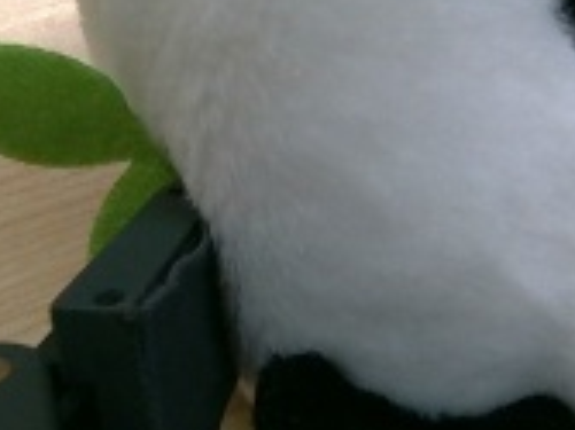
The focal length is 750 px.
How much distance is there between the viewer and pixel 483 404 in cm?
8.8

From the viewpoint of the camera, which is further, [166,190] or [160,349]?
[166,190]

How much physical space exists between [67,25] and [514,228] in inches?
5.14

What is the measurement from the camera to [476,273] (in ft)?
0.267

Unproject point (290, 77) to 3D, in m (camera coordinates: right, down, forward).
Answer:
(0.001, -0.015, 0.084)

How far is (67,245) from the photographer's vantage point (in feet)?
0.481

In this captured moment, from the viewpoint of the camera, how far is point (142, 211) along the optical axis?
0.091 meters

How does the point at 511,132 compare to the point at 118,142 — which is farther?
the point at 118,142

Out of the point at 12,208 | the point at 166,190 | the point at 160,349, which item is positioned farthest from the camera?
the point at 12,208

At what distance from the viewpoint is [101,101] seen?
98mm

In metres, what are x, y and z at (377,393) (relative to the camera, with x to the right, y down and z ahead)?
(0.011, 0.022, 0.091)

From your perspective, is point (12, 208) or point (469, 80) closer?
point (469, 80)

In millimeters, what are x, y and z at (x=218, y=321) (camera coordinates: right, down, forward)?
(-7, 12, 88)

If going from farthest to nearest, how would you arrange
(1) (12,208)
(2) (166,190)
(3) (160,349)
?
(1) (12,208) > (2) (166,190) > (3) (160,349)

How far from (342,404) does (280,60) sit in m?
0.041

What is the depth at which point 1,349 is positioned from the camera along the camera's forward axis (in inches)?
3.02

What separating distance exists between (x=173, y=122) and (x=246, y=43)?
20 millimetres

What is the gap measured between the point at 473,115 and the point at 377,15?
0.014 meters

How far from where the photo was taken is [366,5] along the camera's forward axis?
7.7 cm

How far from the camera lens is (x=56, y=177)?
15.5 cm

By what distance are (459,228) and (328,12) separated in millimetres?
27

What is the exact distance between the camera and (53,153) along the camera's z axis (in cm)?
10.5
